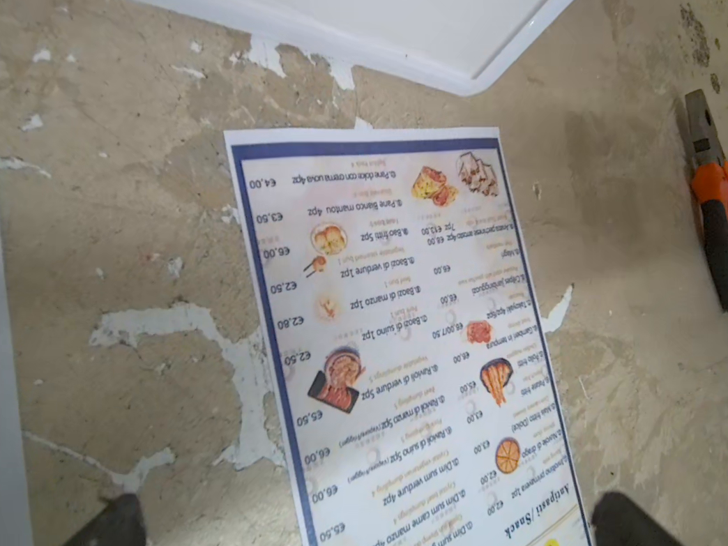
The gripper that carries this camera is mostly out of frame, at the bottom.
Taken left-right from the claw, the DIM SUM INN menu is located 0.8 inches right.
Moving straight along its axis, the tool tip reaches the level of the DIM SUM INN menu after 3.1 inches.
